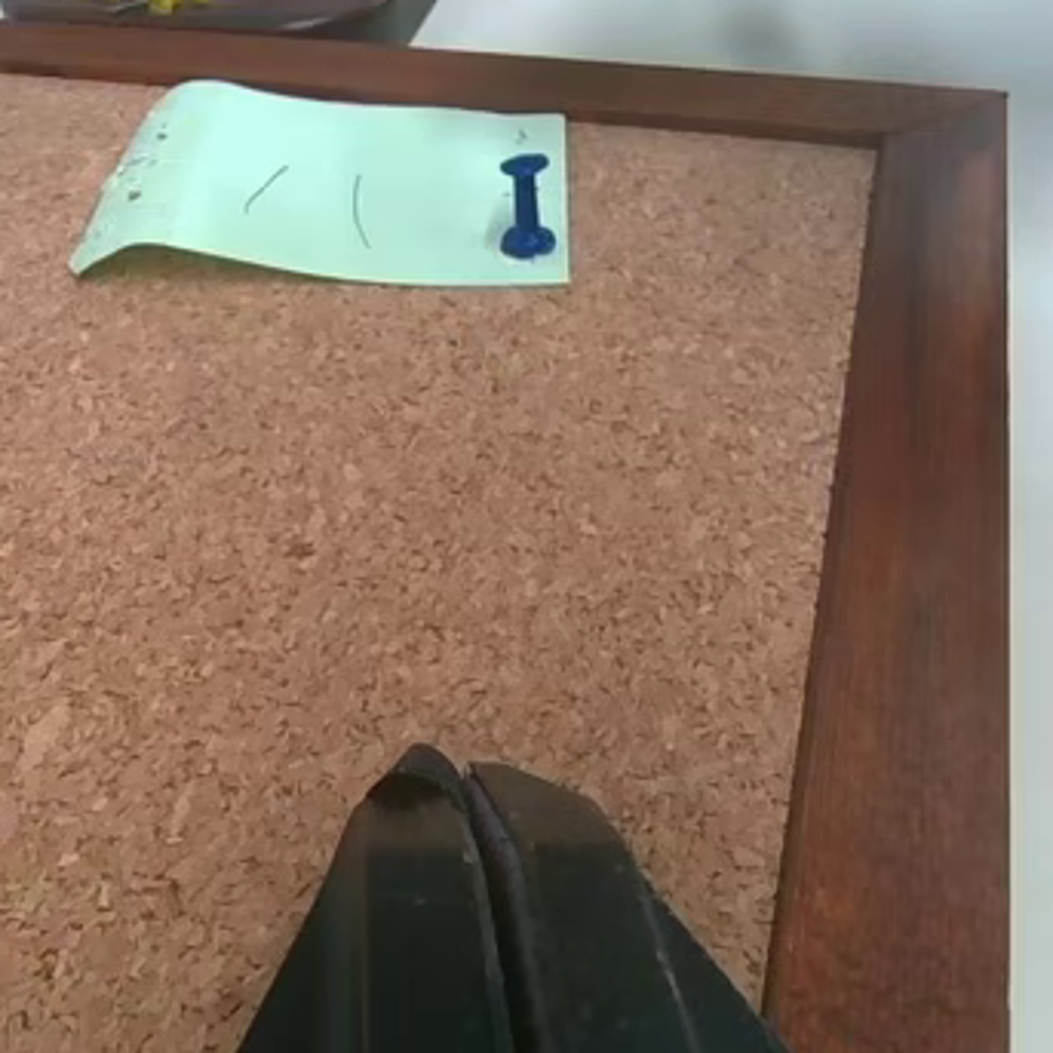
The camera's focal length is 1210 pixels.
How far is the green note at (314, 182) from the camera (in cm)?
19.3
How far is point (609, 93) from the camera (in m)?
0.20
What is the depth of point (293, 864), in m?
0.11
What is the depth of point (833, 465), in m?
0.14
